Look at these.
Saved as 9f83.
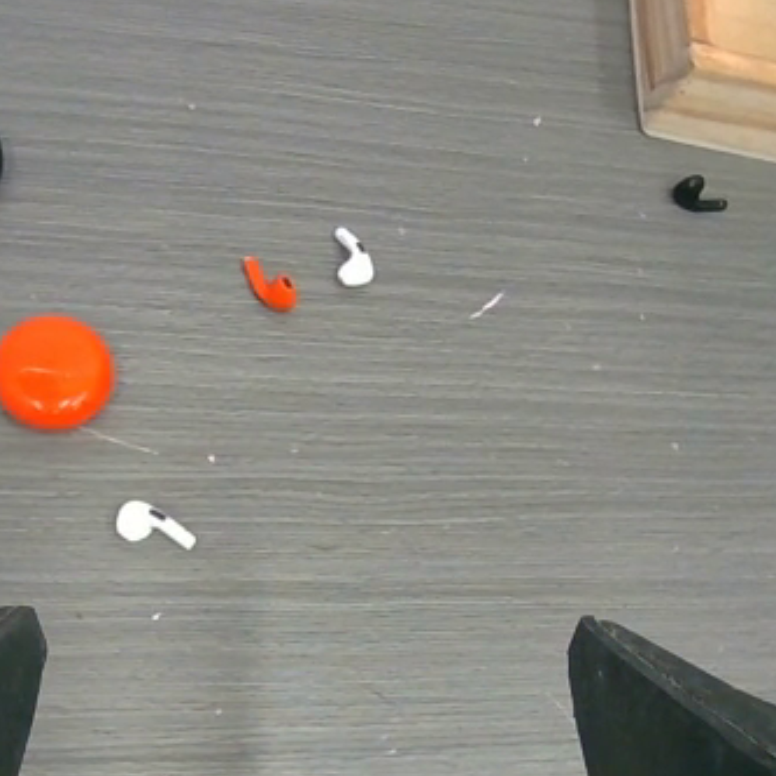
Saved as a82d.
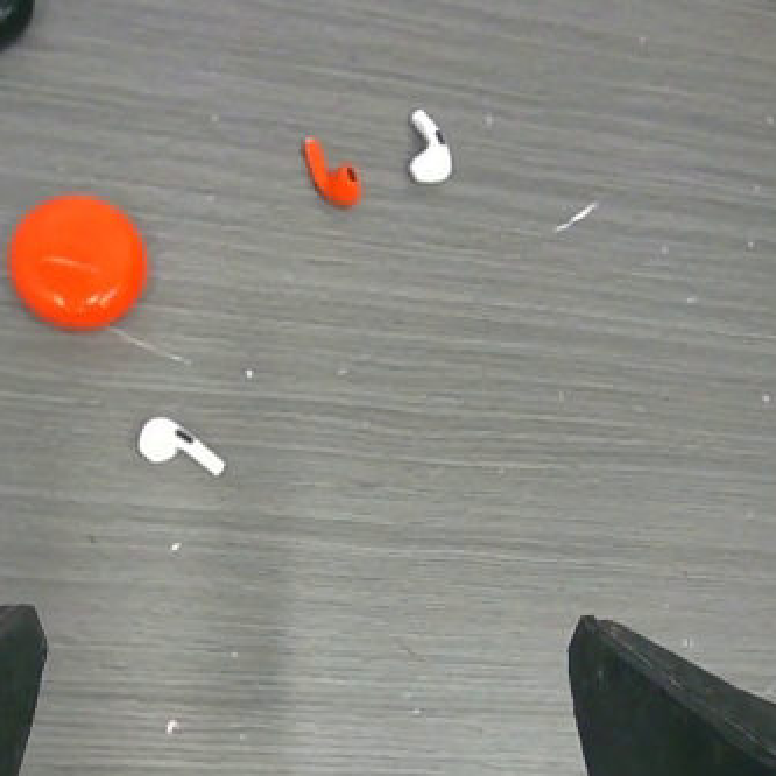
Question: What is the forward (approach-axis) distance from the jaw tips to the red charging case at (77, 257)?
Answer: around 198 mm

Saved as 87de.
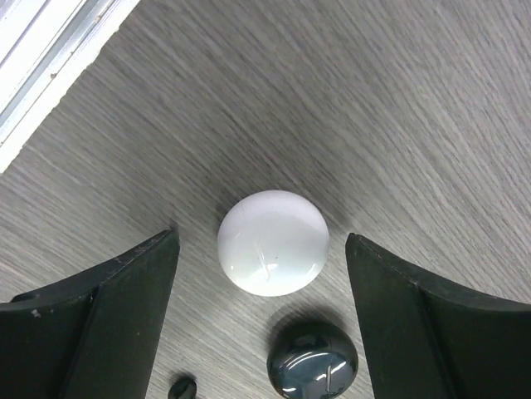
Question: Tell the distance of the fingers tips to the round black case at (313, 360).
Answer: around 68 mm

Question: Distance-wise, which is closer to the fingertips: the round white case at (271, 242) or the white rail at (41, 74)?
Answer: the round white case

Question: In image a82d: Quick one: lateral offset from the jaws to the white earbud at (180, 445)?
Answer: 47 mm left

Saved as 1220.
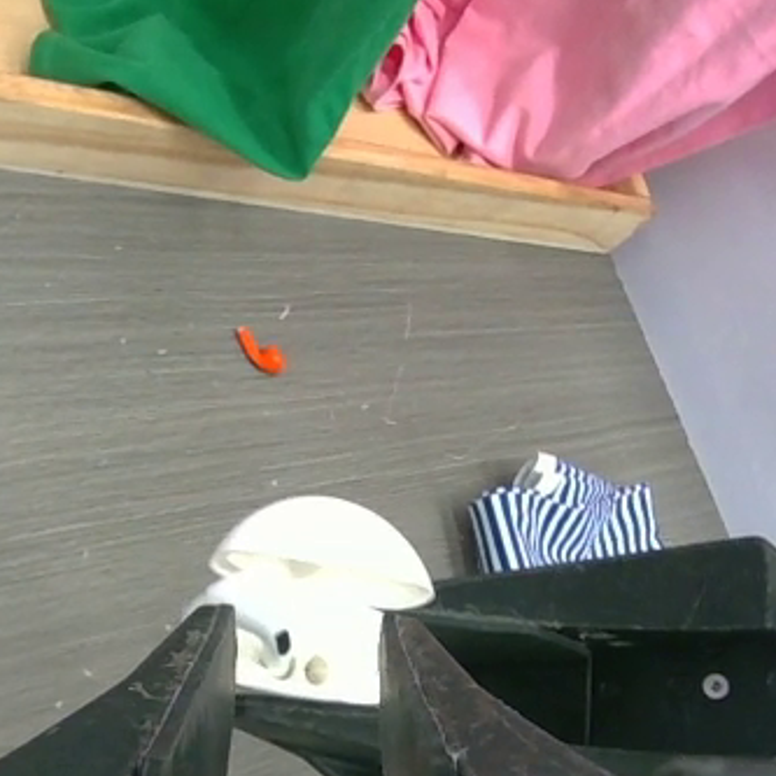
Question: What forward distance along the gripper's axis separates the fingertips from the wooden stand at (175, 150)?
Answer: around 383 mm

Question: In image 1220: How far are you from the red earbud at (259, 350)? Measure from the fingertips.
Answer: around 380 mm

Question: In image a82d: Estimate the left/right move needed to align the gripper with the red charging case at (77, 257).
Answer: 83 mm left

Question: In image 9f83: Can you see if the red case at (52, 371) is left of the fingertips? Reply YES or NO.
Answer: YES

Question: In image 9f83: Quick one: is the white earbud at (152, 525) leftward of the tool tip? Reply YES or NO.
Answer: YES

